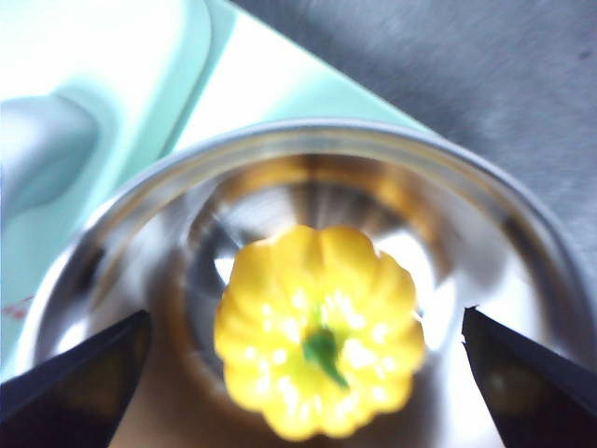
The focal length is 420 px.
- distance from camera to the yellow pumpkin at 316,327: 14 cm
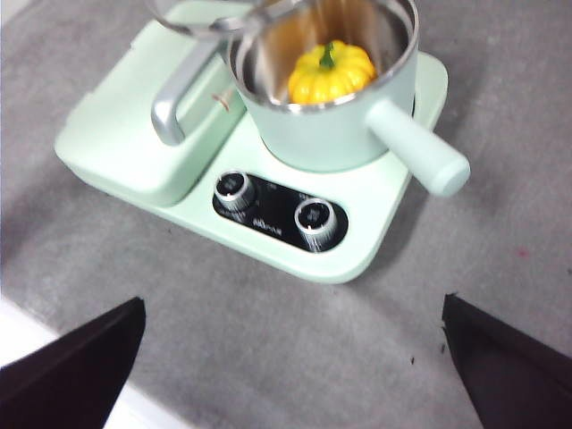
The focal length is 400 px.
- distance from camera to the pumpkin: 35 cm
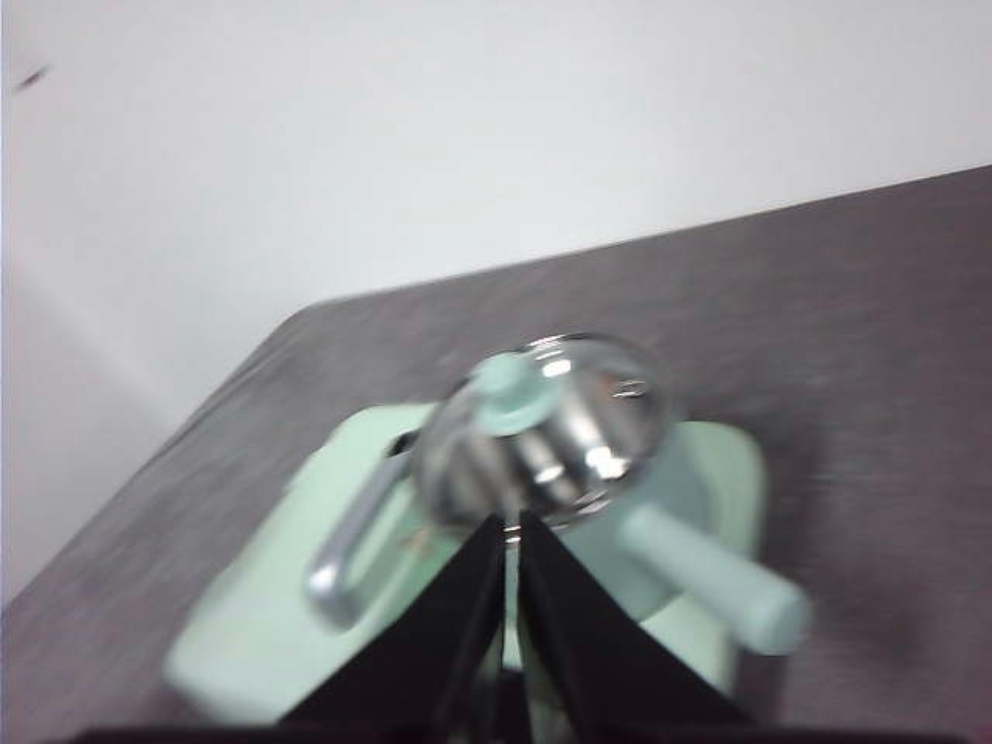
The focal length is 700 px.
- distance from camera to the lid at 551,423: 38 cm
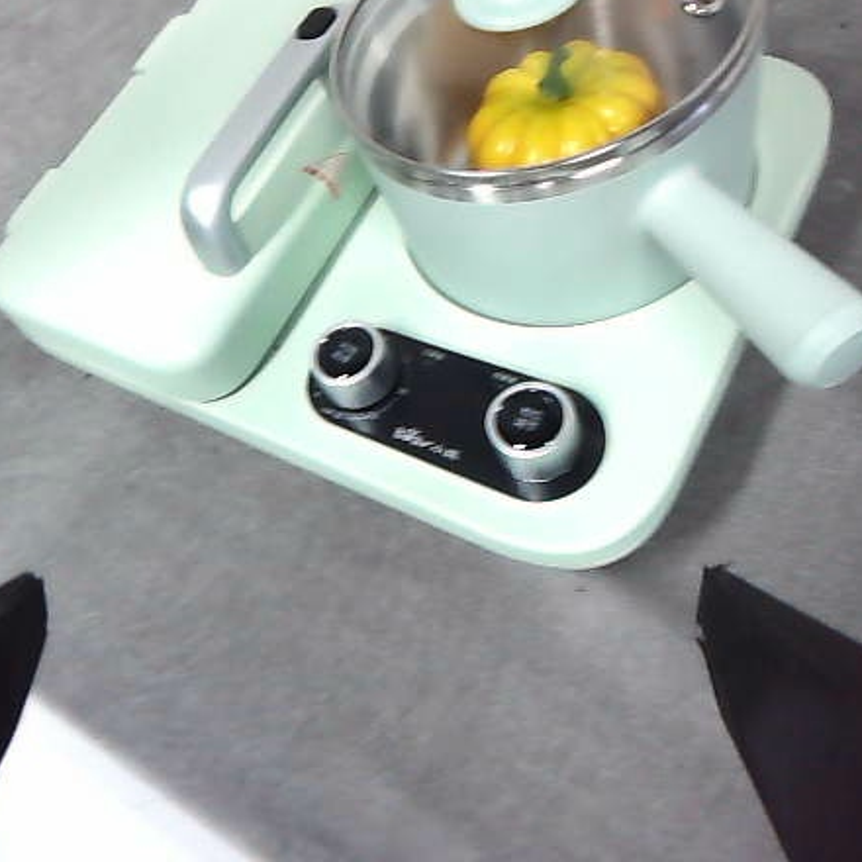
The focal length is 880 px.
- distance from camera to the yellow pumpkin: 35 cm
